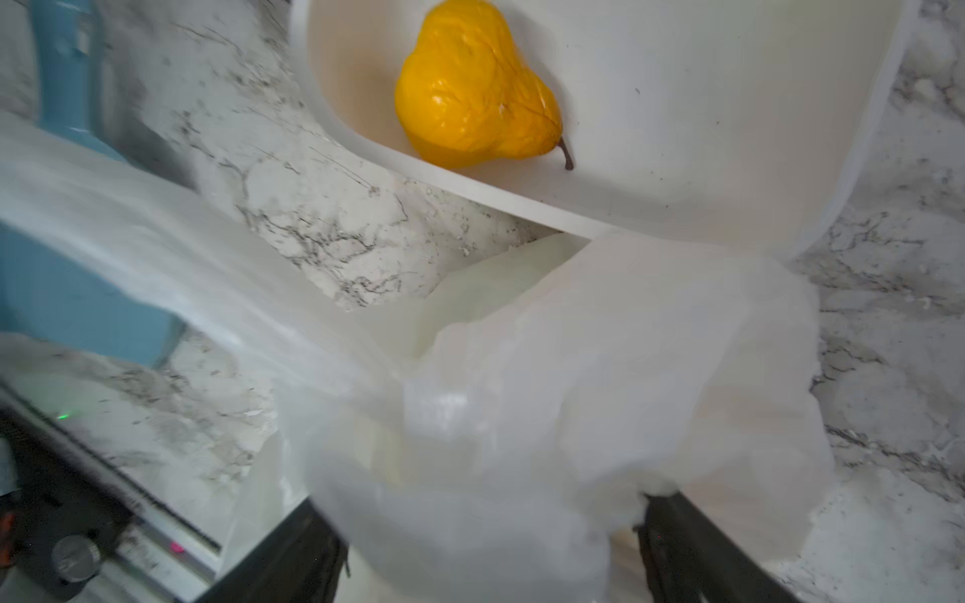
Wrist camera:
distance gripper fingertips→the orange-yellow pear?
roughly 14.3cm
